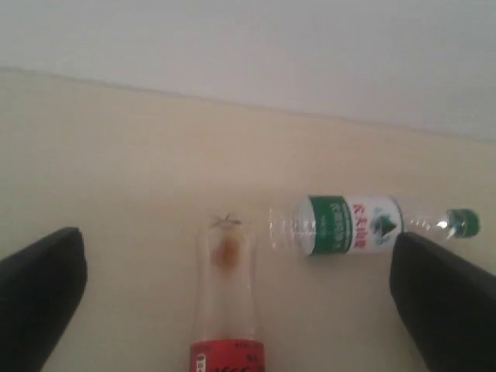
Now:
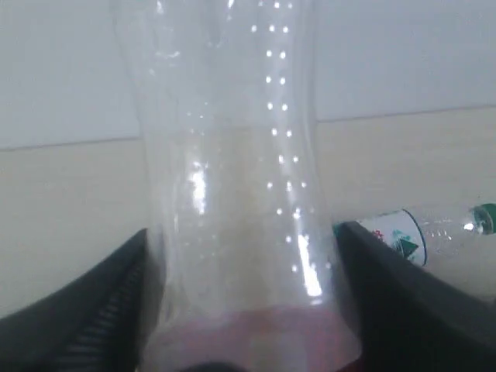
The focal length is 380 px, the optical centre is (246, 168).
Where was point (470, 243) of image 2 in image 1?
[443, 242]
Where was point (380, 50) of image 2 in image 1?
[387, 40]
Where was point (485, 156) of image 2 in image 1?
[463, 171]
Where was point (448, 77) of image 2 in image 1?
[440, 87]
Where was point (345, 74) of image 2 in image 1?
[350, 60]
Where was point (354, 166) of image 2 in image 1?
[342, 156]
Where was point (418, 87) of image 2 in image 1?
[412, 92]
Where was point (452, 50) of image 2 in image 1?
[450, 56]
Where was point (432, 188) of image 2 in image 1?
[413, 189]
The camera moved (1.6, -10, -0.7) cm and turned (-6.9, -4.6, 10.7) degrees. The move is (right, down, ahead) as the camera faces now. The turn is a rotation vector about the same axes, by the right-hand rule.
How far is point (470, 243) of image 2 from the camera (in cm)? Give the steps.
In image 1: (443, 242)
Lens distortion: small
Corrected for the turn = (443, 242) rotated by (6.9, 4.6, -10.7) degrees = (488, 156)
Shift in y = 156 - 243 = -87 px
Pixels from centre = 156 - 168 = -12 px
Depth = (focal length * move down - pixels from centre * move ahead) / shift = (380 * (-10) - (-12) * (-0.7)) / (-87) = (-3800 - 8.4) / (-87) = -3808.4 / (-87) = 43.8 cm
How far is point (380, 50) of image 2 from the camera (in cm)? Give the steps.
In image 1: (387, 40)
Lens distortion: small
Corrected for the turn = (387, 40) rotated by (6.9, 4.6, -10.7) degrees = (398, -48)
Shift in y = -48 - 50 = -98 px
Pixels from centre = -48 - 168 = -216 px
Depth = (focal length * move down - pixels from centre * move ahead) / shift = (380 * (-10) - (-216) * (-0.7)) / (-98) = (-3800 - 151.2) / (-98) = -3951.2 / (-98) = 40.3 cm
